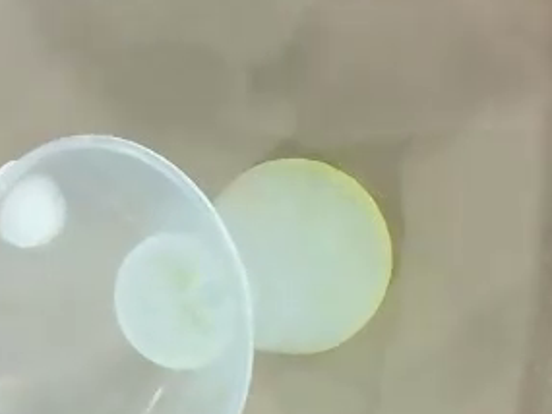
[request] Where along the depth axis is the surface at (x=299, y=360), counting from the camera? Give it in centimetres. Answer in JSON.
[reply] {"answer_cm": 38.8}
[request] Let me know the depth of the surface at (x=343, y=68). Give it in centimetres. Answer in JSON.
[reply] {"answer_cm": 37.5}
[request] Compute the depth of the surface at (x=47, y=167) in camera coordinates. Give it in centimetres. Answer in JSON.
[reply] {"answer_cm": 18.8}
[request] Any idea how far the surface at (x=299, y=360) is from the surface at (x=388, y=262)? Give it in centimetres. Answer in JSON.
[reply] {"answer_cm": 7.9}
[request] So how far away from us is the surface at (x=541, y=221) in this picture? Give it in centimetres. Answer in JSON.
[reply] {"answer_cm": 34.9}
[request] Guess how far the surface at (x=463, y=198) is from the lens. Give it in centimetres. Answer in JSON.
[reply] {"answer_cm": 36.0}
